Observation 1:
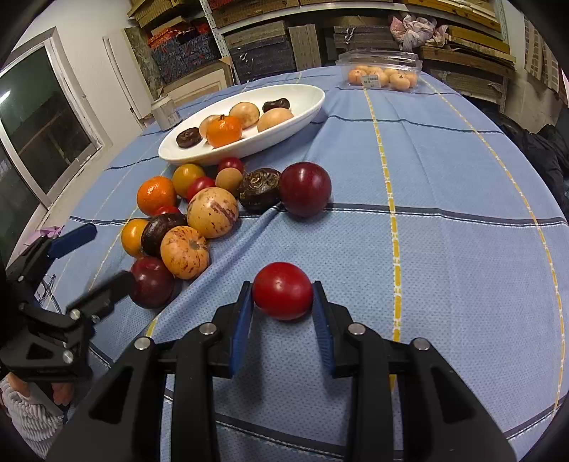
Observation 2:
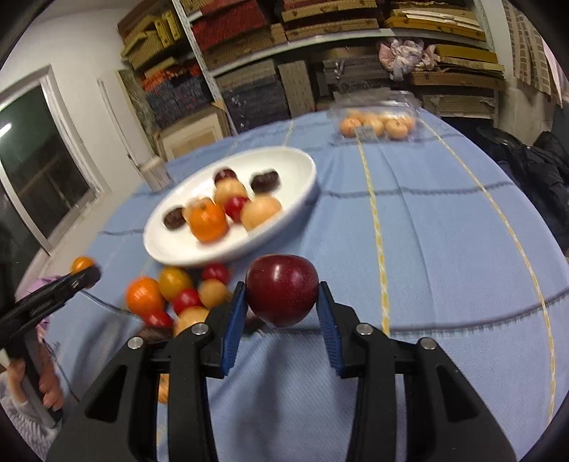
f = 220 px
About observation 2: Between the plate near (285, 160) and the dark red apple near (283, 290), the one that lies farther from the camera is the plate.
